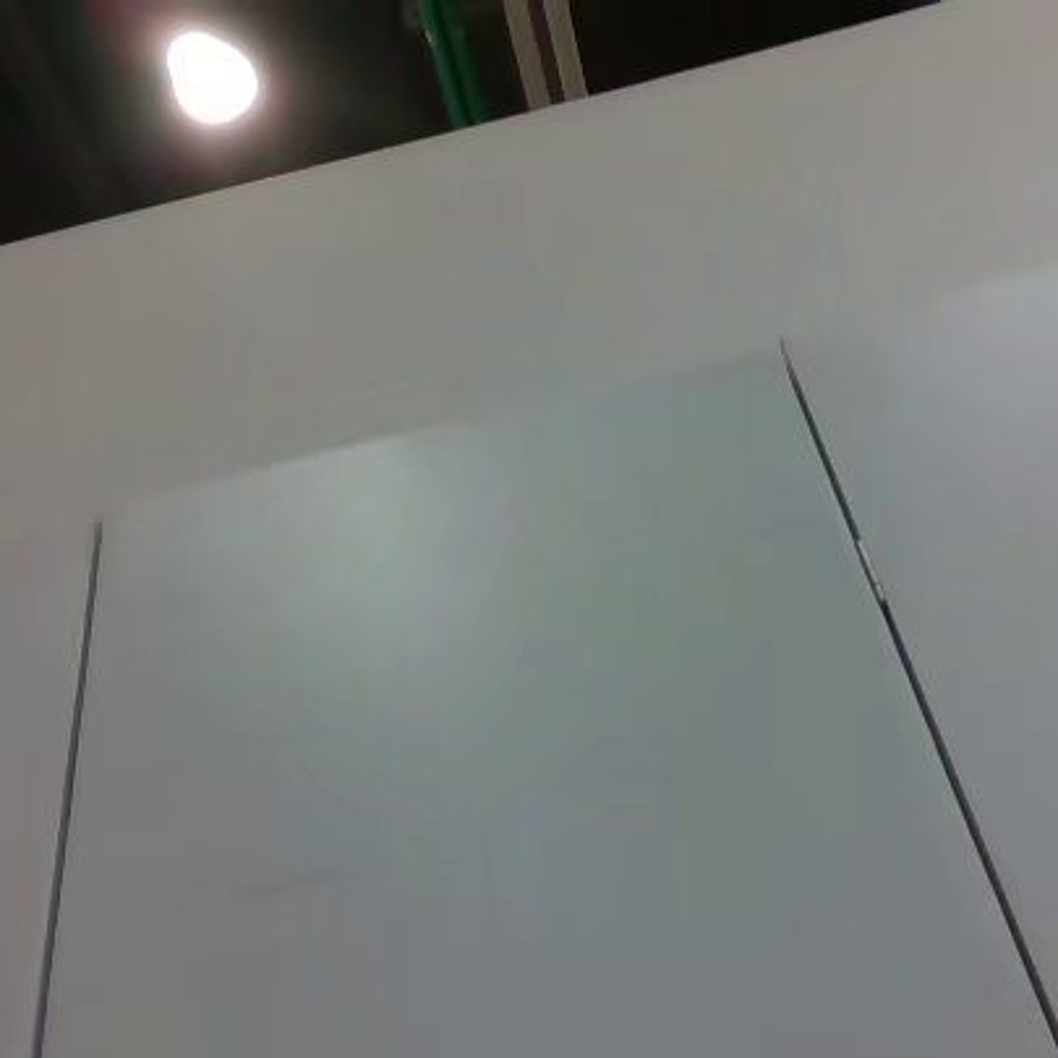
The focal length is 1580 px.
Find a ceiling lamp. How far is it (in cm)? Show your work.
Position in the image: (212, 79)
Endpoints: (174, 93), (246, 57)
Apparent size = sqrt((246 - 174)^2 + (93 - 57)^2) = 80 px
Real size ≈ 14.9 cm
Depth = focal length * real size / apparent size = 1580 * 14.9 / 80 = 294.3 cm
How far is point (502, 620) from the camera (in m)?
0.80
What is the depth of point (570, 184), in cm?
109.3
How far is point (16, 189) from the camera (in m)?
3.04
